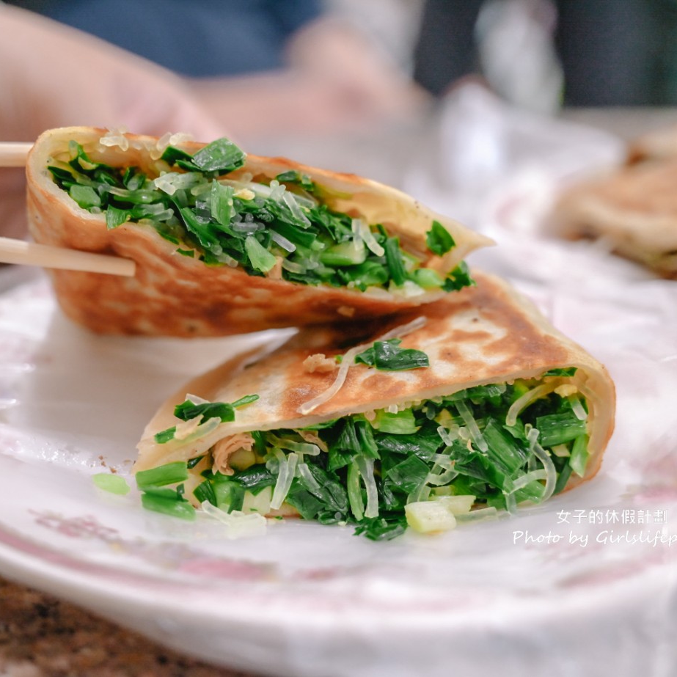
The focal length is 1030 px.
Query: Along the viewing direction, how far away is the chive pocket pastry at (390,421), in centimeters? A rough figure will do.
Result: 22 centimeters
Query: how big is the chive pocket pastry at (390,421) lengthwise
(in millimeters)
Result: 105 millimeters
